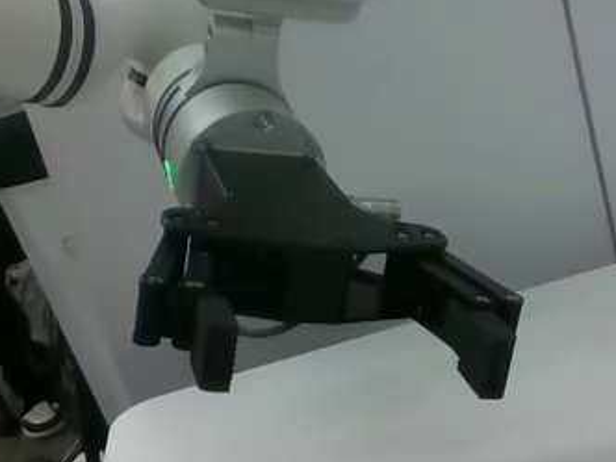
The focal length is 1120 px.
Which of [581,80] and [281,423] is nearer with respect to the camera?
[281,423]

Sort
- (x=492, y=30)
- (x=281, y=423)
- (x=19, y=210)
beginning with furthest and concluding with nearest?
(x=19, y=210), (x=492, y=30), (x=281, y=423)

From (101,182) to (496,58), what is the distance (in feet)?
1.005

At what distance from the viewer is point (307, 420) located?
67.3 centimetres

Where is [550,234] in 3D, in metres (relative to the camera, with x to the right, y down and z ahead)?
(0.186, 0.003, 0.858)

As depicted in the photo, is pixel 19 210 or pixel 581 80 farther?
pixel 19 210

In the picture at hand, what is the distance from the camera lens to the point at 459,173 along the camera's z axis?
843 mm

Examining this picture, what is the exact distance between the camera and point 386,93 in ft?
2.698

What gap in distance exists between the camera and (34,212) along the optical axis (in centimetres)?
161.1

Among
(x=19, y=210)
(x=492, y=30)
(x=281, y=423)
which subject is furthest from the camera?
(x=19, y=210)

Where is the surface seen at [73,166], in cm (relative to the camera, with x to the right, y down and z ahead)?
(-17.4, -4.8, 83.6)

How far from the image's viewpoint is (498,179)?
2.772 feet

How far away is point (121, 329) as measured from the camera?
0.876 meters

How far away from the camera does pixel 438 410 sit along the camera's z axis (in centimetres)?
64.3

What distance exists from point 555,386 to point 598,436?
6.4cm

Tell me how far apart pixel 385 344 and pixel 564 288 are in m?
0.129

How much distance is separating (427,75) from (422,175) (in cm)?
7.7

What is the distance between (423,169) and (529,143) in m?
0.081

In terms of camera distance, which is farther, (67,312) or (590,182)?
(67,312)

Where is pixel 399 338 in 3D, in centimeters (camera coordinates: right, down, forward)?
(6.1, 7.2, 75.4)

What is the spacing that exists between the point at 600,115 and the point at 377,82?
168 mm

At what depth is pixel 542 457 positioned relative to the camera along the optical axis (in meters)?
0.571

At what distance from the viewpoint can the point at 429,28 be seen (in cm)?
80.6
